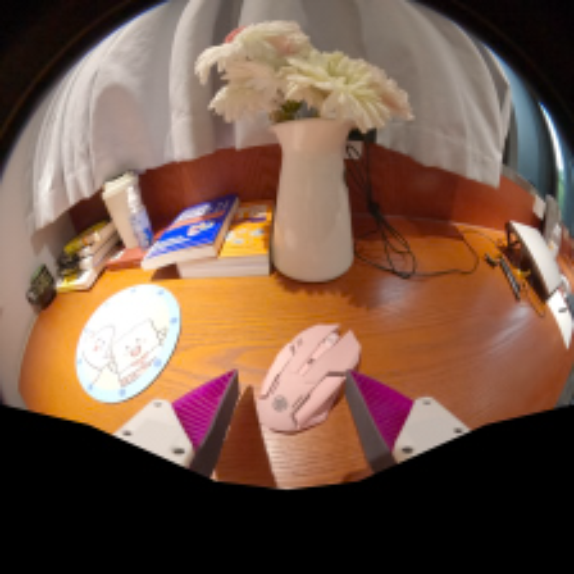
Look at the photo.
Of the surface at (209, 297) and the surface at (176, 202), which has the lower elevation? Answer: The surface at (209, 297)
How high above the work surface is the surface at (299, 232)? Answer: 75 millimeters
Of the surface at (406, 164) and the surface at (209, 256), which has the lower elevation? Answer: The surface at (209, 256)
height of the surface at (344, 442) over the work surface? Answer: 0 millimeters
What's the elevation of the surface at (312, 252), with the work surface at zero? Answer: 49 millimeters
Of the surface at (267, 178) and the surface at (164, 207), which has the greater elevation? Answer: The surface at (267, 178)
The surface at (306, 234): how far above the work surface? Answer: 73 millimeters
